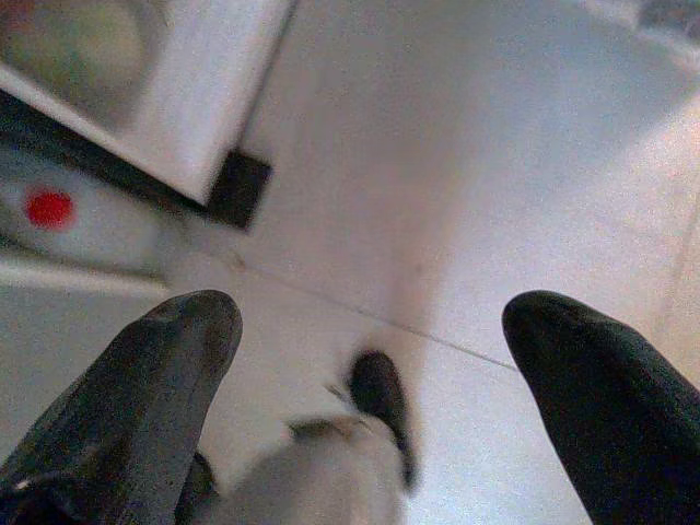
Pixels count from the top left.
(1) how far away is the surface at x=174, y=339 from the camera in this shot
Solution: 73 mm
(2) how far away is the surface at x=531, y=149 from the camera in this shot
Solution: 619 mm
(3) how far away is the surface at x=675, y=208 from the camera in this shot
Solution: 587 mm
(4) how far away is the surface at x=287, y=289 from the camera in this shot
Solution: 649 mm
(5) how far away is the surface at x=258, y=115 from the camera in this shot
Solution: 668 mm
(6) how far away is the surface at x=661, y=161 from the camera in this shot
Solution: 593 mm
